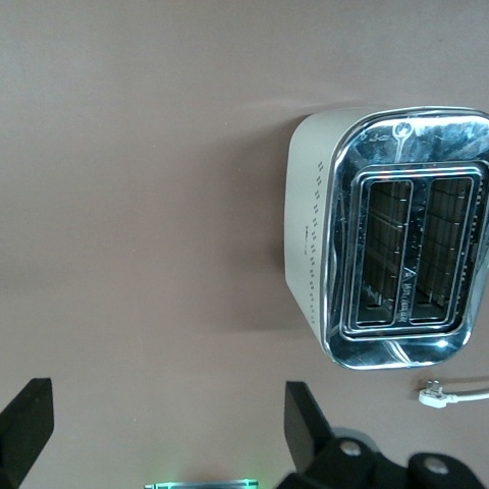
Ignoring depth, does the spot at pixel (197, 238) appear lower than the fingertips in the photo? No.
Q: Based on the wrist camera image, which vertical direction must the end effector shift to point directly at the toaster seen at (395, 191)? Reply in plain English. In the picture, up.
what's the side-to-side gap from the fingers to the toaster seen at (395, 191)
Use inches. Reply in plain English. Around 7.4 inches to the right.
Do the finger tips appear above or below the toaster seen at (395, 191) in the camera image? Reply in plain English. The finger tips appear below the toaster seen at (395, 191) in the camera image.
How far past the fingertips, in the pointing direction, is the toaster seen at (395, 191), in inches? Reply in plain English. 7.6 inches along the approach axis.
